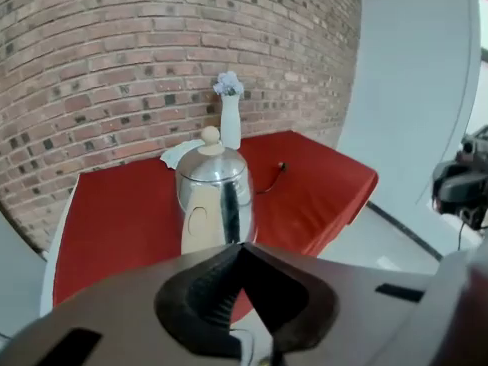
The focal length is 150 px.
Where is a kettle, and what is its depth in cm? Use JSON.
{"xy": [212, 195], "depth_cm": 16.7}
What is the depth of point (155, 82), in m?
0.490
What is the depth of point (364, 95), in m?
1.159
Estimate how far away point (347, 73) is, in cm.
108.1
